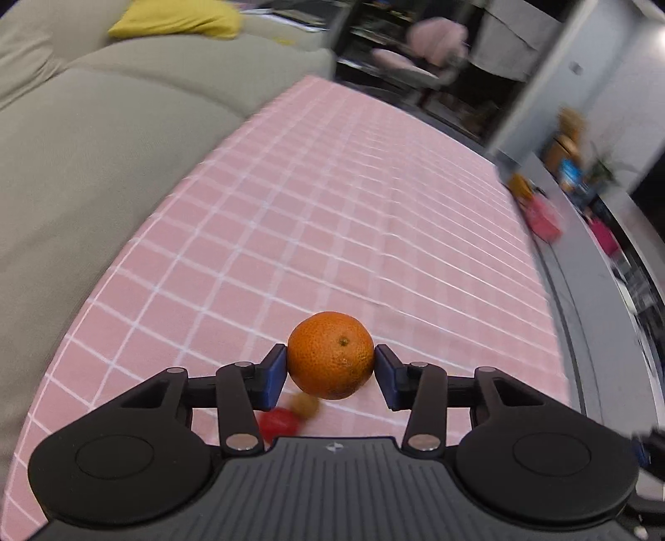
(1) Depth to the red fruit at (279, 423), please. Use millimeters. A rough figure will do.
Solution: 191 mm.
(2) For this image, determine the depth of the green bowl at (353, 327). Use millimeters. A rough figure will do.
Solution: I can't tell, because I don't see any green bowl.
